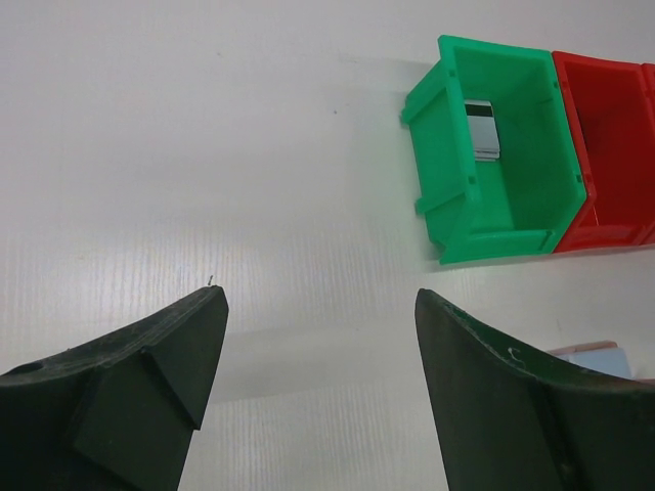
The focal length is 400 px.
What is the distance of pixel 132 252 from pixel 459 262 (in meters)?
0.26

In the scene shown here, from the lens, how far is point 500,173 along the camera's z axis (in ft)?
1.32

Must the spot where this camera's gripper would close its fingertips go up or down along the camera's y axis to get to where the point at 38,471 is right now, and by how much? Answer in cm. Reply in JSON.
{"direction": "down", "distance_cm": 1.8}

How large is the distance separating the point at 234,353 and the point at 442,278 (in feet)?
0.63

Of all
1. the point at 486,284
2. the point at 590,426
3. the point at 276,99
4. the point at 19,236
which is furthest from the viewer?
the point at 486,284

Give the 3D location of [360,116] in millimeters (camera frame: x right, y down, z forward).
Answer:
(26, -122, 367)

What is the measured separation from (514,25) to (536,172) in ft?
0.71

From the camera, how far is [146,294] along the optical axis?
281mm

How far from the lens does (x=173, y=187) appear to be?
30.2 centimetres

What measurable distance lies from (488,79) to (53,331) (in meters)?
0.40

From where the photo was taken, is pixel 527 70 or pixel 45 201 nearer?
pixel 45 201

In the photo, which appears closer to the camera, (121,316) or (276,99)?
(121,316)

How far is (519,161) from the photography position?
38.1 centimetres

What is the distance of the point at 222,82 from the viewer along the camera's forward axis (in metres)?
0.33

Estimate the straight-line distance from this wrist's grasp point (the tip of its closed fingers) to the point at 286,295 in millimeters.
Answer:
167

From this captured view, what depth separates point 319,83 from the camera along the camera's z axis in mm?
361

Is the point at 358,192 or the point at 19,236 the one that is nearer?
the point at 19,236

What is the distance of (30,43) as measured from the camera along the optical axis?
290 mm

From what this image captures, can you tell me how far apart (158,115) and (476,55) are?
0.26m

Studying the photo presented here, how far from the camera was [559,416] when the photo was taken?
0.174 feet

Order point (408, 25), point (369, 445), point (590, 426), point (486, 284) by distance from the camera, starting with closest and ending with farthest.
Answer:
point (590, 426) < point (369, 445) < point (486, 284) < point (408, 25)

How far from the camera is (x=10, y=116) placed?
276 millimetres

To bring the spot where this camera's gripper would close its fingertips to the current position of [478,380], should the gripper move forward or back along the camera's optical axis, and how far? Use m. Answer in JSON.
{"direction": "back", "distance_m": 0.067}

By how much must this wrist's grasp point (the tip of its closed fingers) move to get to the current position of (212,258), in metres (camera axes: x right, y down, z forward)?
(-0.085, -0.009, 0.151)

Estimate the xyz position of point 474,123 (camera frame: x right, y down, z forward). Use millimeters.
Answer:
(141, -125, 393)

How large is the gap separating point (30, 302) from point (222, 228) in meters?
0.13

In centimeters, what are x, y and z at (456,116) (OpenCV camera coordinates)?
(9.4, -10.0, 29.9)
